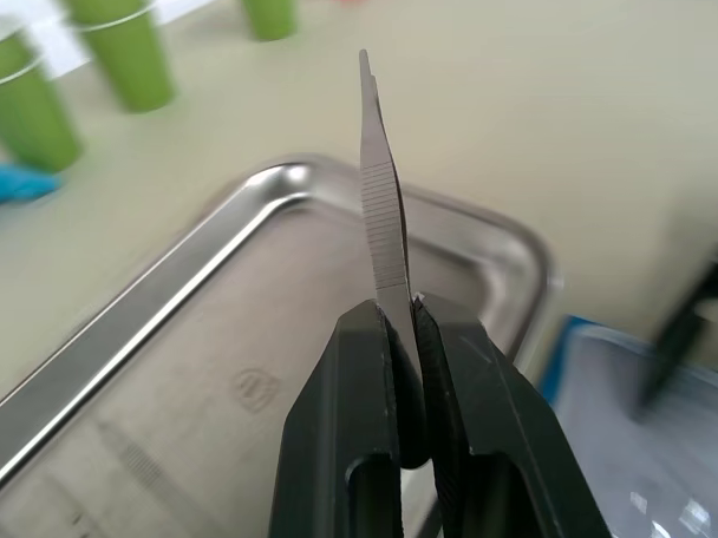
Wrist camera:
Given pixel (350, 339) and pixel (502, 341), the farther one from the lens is pixel (502, 341).
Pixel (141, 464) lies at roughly twenty-one centimetres from the camera.
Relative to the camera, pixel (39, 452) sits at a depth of twenty-two centimetres.
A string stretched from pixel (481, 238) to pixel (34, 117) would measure thirty-four centimetres.
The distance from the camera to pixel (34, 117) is thirty-five centimetres.
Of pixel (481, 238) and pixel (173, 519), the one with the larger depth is pixel (481, 238).
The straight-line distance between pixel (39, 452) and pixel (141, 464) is five centimetres.
